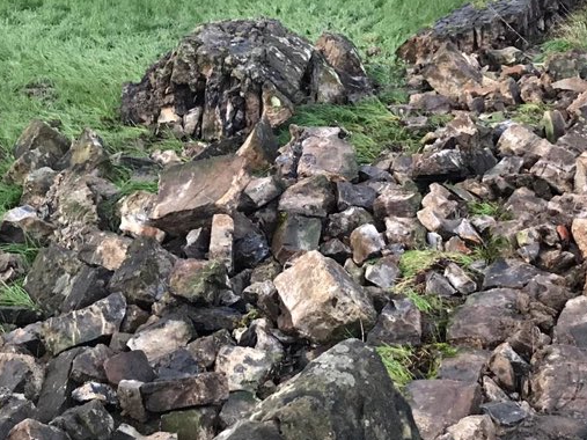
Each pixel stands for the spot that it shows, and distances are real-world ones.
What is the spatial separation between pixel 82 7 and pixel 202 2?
1.82 metres

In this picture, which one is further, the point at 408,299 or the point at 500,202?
the point at 500,202

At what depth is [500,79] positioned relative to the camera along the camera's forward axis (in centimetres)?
769

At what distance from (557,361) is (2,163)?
14.3 feet

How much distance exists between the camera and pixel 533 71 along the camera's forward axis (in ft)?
26.3

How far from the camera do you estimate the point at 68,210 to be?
16.1 ft

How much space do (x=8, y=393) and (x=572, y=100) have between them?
5.81 metres

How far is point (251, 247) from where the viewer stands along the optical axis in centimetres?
441

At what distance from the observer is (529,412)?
3083mm

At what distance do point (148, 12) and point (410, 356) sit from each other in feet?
30.2

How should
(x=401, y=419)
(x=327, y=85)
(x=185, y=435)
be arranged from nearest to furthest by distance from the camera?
(x=401, y=419) < (x=185, y=435) < (x=327, y=85)

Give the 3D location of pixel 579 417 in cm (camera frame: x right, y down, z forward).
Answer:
(114, 79, 303)

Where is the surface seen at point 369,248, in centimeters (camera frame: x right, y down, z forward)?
(44, 16, 441)

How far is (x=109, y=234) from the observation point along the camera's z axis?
179 inches

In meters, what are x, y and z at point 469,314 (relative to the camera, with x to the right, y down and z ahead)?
(0.87, 0.47, 3.77)

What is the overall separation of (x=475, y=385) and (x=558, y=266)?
1.43m

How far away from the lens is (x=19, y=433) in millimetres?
2648

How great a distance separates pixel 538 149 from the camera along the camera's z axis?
5592 mm

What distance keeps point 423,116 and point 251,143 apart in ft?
7.07

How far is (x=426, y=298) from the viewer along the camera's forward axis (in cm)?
401

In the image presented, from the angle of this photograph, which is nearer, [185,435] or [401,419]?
[401,419]

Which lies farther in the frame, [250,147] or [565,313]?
[250,147]

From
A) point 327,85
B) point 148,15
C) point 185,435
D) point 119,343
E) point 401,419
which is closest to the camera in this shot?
point 401,419
